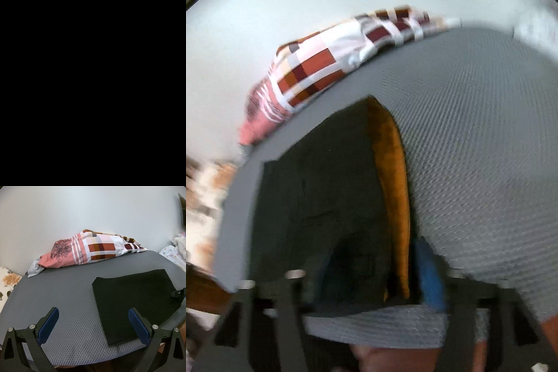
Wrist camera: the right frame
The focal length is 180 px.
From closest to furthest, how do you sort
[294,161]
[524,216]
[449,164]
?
[524,216] → [449,164] → [294,161]

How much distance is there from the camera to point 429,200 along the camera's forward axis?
0.475 ft

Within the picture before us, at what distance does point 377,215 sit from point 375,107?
0.09 metres

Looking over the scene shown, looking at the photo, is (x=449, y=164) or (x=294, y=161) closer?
(x=449, y=164)

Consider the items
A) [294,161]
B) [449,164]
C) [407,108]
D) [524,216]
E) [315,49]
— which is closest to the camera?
[524,216]

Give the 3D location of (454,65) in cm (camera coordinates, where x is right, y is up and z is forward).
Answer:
(13.1, 19.9, 21.3)

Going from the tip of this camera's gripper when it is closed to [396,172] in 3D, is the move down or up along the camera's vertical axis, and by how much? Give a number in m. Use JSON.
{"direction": "up", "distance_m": 0.054}

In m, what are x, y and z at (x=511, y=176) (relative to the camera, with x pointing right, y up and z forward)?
(0.118, 0.010, 0.114)

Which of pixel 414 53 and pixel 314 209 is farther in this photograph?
pixel 414 53

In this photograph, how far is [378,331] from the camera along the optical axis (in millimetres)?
110

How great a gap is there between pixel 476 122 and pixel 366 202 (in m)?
0.14

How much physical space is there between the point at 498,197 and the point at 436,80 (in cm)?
19.4

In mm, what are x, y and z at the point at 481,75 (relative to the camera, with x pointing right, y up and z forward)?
(153, 160, 177)

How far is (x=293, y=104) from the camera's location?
41.3cm

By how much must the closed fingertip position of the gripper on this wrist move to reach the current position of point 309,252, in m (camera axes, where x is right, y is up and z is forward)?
(-0.064, -0.020, 0.026)

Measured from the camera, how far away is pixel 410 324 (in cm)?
10.3

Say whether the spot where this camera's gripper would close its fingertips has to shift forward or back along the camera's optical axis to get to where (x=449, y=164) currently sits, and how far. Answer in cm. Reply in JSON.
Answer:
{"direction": "forward", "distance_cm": 2.3}

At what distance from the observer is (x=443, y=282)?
65 millimetres

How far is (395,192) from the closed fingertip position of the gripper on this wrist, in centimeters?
4.3

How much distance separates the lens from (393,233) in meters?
0.13

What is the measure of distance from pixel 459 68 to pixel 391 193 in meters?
0.23

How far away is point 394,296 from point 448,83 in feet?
0.84

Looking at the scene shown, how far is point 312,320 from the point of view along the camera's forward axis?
0.14 metres

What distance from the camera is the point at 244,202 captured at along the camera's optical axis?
1.276ft

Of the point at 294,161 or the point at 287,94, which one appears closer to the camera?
the point at 294,161

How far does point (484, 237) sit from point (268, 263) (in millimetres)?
244

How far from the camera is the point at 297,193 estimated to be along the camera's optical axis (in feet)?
0.60
